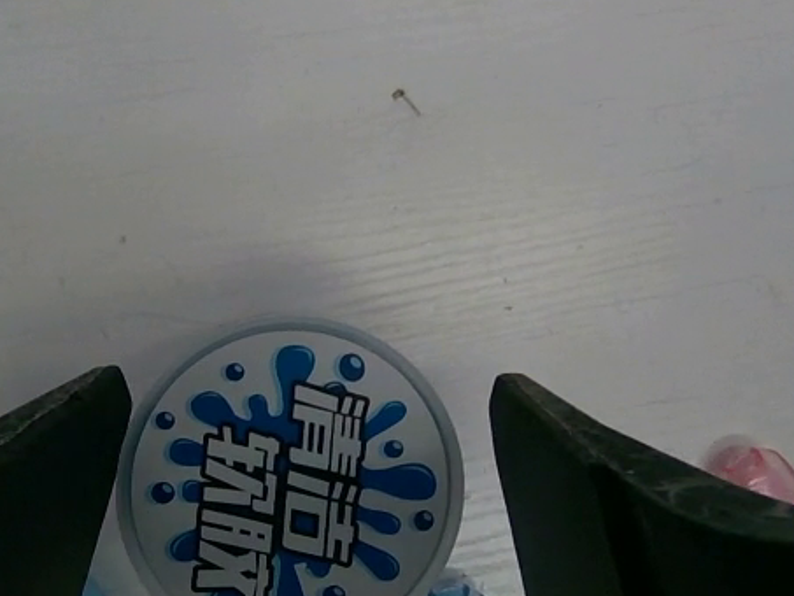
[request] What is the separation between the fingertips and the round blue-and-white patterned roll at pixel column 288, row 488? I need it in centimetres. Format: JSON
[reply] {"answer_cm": 2.9}
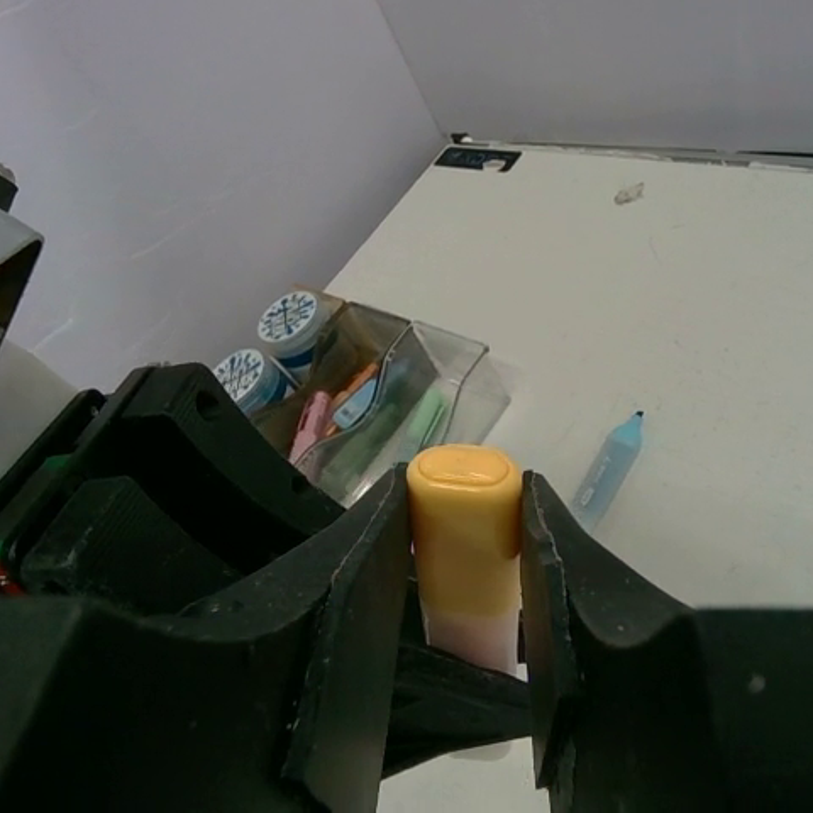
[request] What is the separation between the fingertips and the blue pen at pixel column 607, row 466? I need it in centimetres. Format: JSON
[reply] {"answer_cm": 31.0}
